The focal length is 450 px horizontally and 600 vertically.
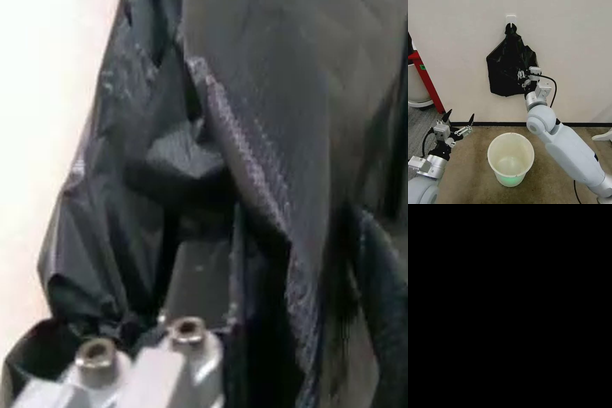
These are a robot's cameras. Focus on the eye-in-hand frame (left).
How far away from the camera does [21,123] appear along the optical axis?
33.3 centimetres

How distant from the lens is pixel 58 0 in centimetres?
30.9

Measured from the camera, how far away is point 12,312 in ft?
1.21

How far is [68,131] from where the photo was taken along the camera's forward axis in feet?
1.06

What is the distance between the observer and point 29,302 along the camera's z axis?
361mm

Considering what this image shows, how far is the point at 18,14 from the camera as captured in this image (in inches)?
12.56

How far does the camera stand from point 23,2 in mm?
317

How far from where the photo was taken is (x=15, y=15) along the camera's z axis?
0.32m
